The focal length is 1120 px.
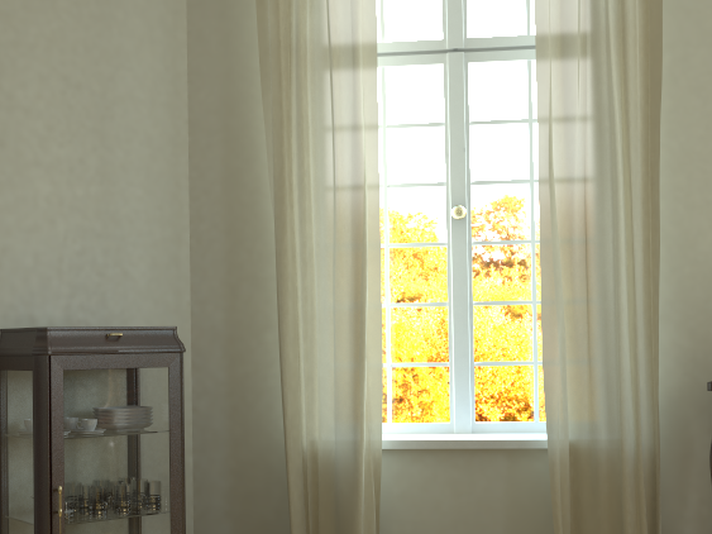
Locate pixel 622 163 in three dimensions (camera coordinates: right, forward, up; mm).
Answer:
(1154, 4929, 444)

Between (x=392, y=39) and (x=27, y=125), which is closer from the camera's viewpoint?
(x=27, y=125)

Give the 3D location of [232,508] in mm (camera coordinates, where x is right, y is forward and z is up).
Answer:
(-574, 5134, -1116)

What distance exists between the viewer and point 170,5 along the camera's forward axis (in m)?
5.25

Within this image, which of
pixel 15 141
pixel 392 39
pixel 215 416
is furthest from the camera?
pixel 392 39

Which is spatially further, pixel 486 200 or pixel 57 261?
pixel 486 200

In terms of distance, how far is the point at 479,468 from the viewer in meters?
5.04

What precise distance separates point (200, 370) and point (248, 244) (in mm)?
625

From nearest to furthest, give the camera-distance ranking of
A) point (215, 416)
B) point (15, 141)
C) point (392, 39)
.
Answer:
point (15, 141) < point (215, 416) < point (392, 39)

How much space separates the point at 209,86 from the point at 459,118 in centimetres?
120

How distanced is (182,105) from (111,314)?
41.3 inches

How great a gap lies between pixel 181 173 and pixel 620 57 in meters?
2.03

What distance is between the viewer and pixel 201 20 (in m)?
5.30

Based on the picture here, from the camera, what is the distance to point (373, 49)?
5.04 m

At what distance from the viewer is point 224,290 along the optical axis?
5.20 m

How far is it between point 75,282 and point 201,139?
93 centimetres

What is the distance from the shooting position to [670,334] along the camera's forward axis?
501cm

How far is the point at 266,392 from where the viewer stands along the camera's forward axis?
515cm

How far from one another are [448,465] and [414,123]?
165 centimetres

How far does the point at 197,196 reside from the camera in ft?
17.2

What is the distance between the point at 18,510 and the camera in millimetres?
4290

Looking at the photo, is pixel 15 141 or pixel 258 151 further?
pixel 258 151

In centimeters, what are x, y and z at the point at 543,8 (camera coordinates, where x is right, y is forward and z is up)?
(81, 497, 112)
